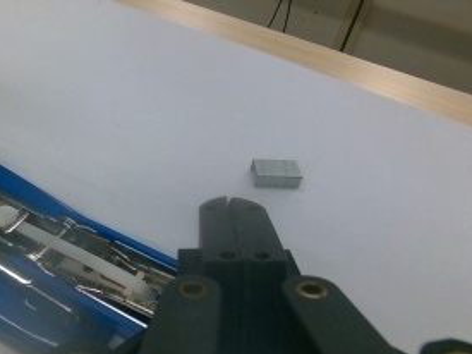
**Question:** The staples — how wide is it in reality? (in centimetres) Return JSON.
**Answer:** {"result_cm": 1.4}

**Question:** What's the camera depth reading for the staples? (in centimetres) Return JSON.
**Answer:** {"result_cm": 18.6}

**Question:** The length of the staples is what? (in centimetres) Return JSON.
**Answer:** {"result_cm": 2.5}

